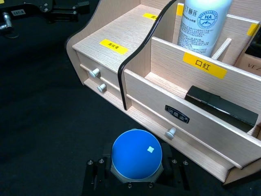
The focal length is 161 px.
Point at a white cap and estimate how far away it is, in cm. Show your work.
Position in the image: (203, 24)
Edge pixels: (182, 15), (222, 29)
Size in the image = sqrt((222 - 182)**2 + (29 - 15)**2) = 42 px
Real size ~ 4.4 cm
Depth = focal length * real size / size in the image = 161 * 4.4 / 42 = 16.9 cm
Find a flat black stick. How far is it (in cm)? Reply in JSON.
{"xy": [222, 107], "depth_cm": 18.2}
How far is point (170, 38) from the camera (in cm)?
25.0
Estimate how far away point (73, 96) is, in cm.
29.8
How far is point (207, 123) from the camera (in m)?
0.155
